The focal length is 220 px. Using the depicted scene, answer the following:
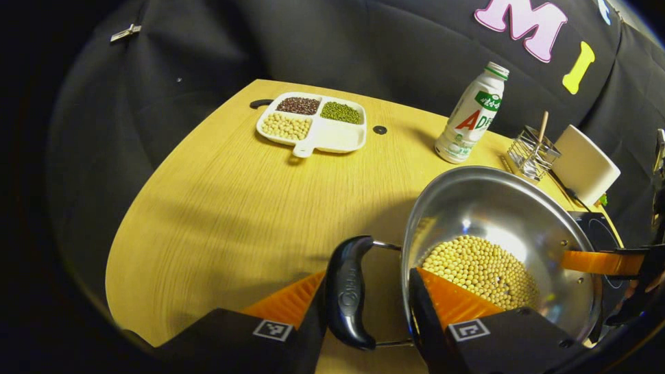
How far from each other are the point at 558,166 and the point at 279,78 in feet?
2.709

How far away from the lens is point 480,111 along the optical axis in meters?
0.255

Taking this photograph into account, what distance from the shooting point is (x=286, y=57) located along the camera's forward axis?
1.418 ft

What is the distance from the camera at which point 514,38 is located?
32.4cm

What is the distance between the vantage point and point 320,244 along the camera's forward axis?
0.197 m

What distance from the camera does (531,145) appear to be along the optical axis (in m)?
0.309

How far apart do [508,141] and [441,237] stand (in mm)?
532

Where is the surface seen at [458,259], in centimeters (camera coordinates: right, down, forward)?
(12.4, 8.8, 18.7)

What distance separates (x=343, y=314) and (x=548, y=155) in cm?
47.9

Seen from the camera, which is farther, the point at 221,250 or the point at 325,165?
the point at 325,165

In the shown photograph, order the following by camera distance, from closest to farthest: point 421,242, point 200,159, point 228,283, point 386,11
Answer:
1. point 228,283
2. point 421,242
3. point 200,159
4. point 386,11

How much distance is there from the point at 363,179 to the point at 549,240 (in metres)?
0.270

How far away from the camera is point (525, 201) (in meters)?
0.189

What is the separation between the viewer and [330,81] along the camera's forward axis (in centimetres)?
50.2

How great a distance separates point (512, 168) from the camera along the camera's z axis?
1.154ft

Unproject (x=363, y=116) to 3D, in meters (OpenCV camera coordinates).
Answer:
(0.049, -0.136, 0.353)

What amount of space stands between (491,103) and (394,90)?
12.99 inches

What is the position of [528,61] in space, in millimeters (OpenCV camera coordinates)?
(606, -452, 368)

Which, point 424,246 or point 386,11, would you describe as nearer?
point 424,246

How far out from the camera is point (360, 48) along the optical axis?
43.7 centimetres

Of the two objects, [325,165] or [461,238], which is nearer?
[461,238]

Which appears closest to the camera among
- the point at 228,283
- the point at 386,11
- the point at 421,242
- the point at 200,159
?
the point at 228,283

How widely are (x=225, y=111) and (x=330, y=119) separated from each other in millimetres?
183
